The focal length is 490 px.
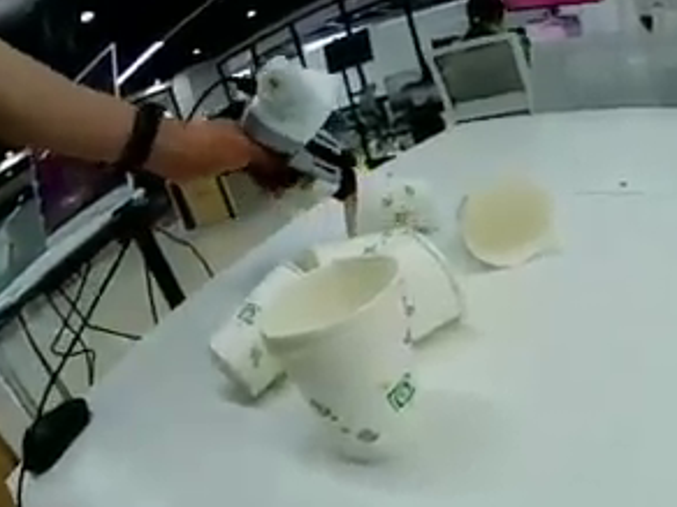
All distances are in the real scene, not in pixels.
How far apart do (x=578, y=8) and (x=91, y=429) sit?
3.27 m

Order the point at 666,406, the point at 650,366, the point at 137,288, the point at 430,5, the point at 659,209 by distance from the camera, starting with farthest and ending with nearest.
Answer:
the point at 430,5 → the point at 137,288 → the point at 659,209 → the point at 650,366 → the point at 666,406

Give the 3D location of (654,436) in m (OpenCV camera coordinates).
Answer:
(0.147, 0.082, 0.182)

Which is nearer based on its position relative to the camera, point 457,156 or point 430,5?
point 457,156

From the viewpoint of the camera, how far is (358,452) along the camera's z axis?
24.4 cm

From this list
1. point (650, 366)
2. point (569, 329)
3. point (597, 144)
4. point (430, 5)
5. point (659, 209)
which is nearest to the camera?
point (650, 366)

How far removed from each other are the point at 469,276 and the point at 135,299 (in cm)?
381.3

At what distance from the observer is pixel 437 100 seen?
4.24 metres

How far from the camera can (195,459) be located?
312 mm

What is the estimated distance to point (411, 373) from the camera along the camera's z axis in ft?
0.78

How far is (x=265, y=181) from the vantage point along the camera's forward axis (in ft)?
1.58

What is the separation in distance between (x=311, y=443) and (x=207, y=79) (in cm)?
630.8

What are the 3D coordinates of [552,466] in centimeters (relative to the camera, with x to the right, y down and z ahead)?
(9.7, 9.8, 19.4)

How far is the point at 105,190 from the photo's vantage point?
0.70 metres

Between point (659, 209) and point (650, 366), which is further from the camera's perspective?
point (659, 209)

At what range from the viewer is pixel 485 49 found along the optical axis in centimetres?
195.8

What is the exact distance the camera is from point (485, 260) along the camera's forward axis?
396 mm

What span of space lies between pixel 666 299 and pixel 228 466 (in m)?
0.32

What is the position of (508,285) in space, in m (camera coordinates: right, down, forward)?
(0.133, 0.024, 0.367)

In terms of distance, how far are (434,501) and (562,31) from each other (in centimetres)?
311.6

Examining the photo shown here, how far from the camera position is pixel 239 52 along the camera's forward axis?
572.3 centimetres

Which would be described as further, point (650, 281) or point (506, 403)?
point (650, 281)

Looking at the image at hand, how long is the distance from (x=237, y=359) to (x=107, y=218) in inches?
17.00
